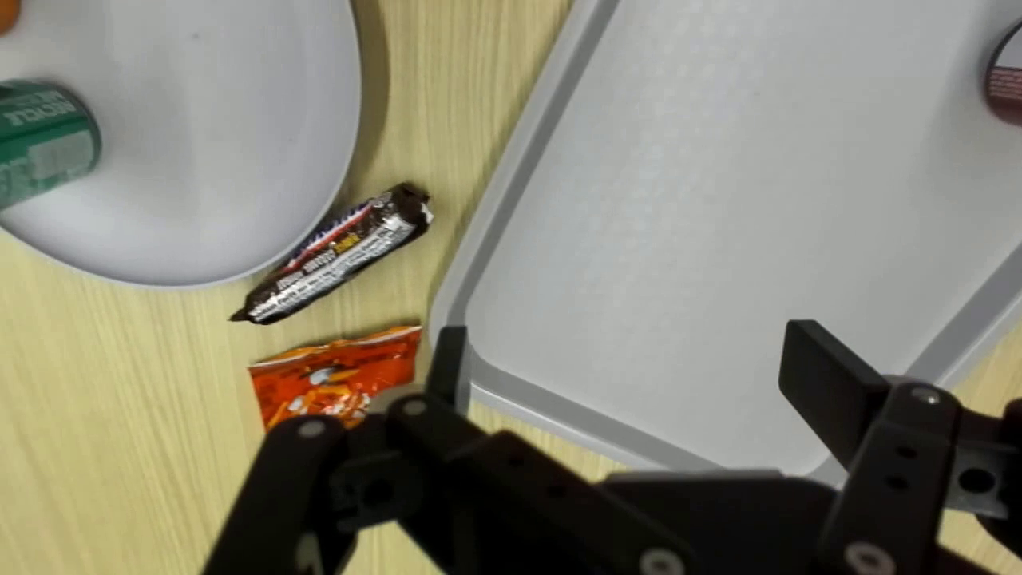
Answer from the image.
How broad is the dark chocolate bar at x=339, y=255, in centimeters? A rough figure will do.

Close to 3 cm.

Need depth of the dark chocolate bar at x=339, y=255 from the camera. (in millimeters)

Estimated at 333 mm.

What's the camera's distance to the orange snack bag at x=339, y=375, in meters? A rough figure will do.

0.35 m from the camera.

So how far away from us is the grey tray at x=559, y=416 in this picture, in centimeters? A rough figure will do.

Somewhere near 38 cm.

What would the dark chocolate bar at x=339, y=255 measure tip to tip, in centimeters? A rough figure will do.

I'd put the dark chocolate bar at x=339, y=255 at 14 cm.

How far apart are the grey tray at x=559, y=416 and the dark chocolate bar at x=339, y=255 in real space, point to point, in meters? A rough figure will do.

Roughly 0.17 m.

